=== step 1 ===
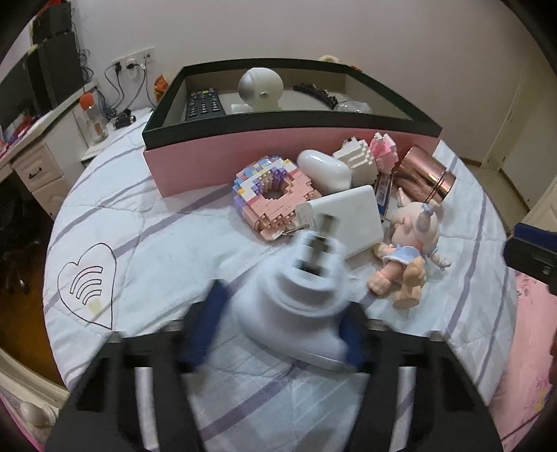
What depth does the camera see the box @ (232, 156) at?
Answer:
approximately 14.5 cm
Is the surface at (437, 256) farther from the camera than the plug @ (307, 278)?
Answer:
yes
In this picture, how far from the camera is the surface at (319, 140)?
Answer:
approximately 15.0 cm
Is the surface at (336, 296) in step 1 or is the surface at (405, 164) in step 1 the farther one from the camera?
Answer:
the surface at (405, 164) in step 1
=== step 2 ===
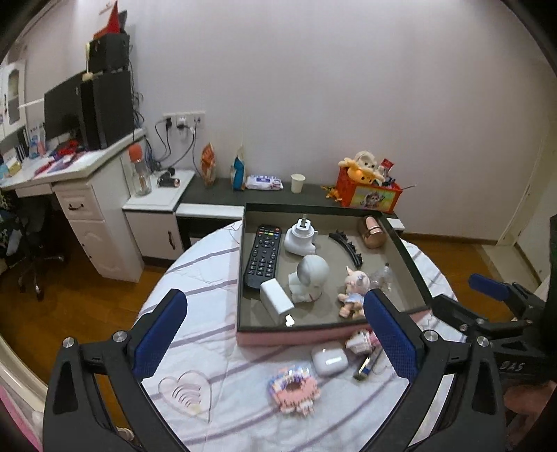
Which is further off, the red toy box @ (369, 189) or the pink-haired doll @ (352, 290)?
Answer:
the red toy box
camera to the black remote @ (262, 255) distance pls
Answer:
approximately 33.6 cm
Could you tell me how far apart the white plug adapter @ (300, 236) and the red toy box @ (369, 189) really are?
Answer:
approximately 82.7 cm
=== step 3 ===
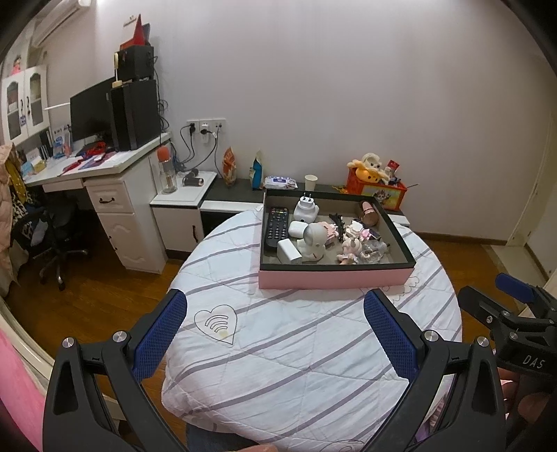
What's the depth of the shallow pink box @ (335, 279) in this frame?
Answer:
approximately 33.3 cm
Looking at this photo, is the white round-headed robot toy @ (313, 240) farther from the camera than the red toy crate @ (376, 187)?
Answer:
no
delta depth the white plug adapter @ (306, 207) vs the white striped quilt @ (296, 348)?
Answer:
approximately 19.3 cm
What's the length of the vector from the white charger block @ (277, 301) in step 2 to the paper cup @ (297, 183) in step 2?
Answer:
approximately 92.2 cm
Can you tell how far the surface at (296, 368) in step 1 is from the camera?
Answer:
approximately 9.2 cm
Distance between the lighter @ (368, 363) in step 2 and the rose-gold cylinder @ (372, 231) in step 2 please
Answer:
approximately 24.4 cm
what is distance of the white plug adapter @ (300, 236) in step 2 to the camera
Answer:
approximately 34.4 cm
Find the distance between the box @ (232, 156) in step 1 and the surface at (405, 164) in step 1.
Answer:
approximately 14.7 cm
